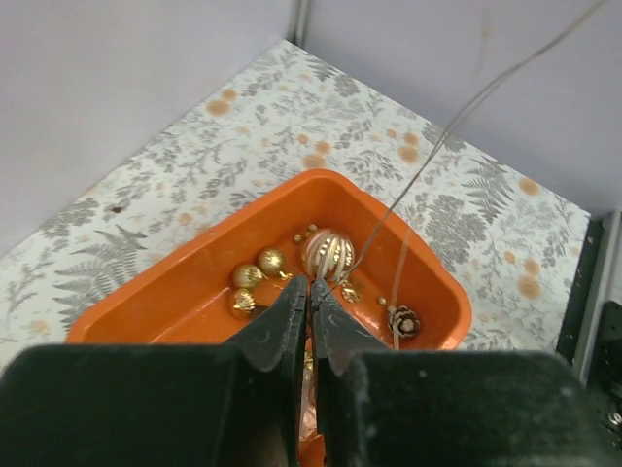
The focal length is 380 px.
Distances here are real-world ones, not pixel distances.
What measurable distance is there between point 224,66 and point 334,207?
361 mm

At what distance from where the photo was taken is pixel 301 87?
740 mm

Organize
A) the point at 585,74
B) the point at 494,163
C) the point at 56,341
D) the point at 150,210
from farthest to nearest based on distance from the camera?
the point at 494,163, the point at 585,74, the point at 150,210, the point at 56,341

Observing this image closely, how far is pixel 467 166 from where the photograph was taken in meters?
0.71

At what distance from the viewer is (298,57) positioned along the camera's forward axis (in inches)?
30.75

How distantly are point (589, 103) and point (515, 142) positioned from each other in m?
0.13

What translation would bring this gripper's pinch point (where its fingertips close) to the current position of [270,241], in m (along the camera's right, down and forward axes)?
(-0.056, -0.013, 0.376)

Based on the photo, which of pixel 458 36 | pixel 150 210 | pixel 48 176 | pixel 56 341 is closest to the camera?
pixel 56 341

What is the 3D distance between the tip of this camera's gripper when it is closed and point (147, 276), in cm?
30.4

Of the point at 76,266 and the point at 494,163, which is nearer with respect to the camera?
the point at 76,266

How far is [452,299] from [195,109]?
0.52m

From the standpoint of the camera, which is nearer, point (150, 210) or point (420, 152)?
point (150, 210)

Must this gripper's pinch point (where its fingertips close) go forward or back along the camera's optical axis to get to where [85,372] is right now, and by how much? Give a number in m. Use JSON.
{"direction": "back", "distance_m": 0.116}

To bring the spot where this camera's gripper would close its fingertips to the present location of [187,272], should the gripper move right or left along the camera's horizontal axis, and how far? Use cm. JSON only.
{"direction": "left", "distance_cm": 14.1}

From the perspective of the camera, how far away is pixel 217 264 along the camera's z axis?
46.5 cm

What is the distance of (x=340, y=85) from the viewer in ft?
2.50

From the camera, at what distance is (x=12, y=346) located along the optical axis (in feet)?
1.44

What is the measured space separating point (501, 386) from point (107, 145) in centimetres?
61.3

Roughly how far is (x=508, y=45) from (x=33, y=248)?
780mm

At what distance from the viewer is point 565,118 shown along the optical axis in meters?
0.65

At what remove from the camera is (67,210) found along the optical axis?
1.751ft

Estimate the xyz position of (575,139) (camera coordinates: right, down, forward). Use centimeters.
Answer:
(46.8, -17.3, 66.5)

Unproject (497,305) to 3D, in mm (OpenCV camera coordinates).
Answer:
(283, 104, 578)

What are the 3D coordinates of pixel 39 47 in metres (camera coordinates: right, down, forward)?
(-0.278, -0.193, 0.382)

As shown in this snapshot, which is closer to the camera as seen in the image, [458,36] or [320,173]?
[320,173]

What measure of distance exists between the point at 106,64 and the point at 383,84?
1.735 ft

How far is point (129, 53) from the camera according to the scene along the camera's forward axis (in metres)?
0.48
